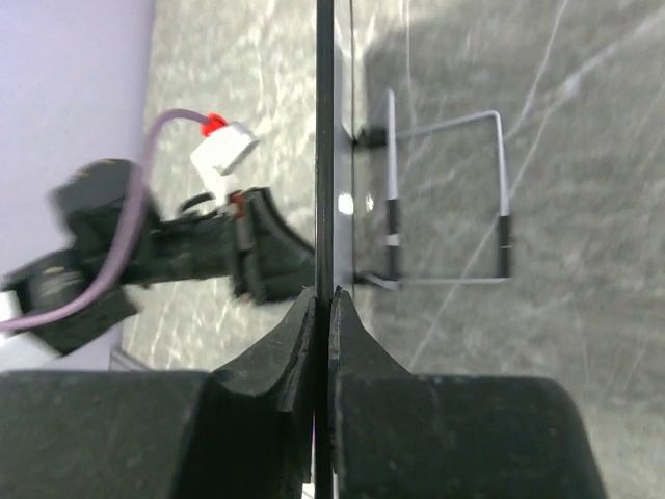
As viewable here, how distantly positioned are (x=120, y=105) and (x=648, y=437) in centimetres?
89.9

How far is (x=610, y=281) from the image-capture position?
303 millimetres

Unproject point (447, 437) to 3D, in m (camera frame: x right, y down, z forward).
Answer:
(0.008, 0.015, 0.031)

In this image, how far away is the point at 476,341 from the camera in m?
0.364

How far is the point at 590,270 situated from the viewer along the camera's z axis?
12.25 inches

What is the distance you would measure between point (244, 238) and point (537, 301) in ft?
0.817

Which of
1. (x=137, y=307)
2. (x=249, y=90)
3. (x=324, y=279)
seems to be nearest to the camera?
(x=324, y=279)

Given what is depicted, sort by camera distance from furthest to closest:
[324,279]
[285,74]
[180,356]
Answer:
[180,356] > [285,74] > [324,279]

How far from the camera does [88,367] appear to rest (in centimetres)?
79.4

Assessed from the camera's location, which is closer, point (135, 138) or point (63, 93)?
point (63, 93)

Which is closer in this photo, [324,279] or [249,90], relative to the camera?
[324,279]

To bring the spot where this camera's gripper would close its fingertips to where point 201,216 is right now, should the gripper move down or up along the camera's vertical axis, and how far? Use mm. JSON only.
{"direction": "up", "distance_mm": 46}

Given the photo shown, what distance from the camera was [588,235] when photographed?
1.027 feet

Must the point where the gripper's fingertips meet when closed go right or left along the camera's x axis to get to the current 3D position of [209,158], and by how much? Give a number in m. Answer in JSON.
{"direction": "left", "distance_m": 0.103}

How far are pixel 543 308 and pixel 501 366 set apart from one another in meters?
0.063

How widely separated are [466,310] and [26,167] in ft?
2.408

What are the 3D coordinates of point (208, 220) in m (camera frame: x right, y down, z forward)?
(-0.115, -0.023, 0.354)

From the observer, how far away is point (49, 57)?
681 mm

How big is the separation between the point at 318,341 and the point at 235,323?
1.631 feet

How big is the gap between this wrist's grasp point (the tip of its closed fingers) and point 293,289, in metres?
0.228

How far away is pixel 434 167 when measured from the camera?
396 millimetres

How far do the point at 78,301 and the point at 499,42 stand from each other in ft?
1.375

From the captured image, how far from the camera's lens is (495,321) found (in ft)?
1.163

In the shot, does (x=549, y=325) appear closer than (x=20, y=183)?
Yes

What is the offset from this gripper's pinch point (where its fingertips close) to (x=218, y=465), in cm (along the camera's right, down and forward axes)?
(-0.7, 0.3, -11.0)

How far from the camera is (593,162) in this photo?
0.312m

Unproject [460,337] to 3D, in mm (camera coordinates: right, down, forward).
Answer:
(110, 82, 373)
